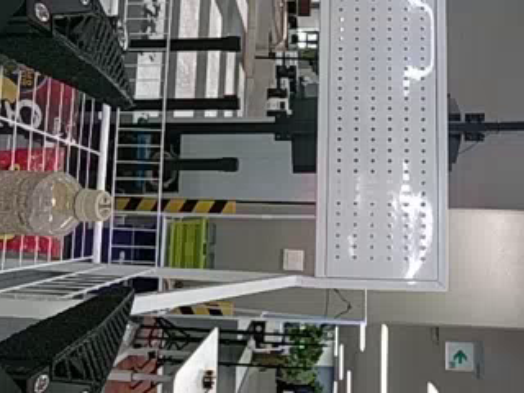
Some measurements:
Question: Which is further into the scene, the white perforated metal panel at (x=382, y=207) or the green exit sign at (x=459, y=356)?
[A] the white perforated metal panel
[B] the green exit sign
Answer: [B] the green exit sign

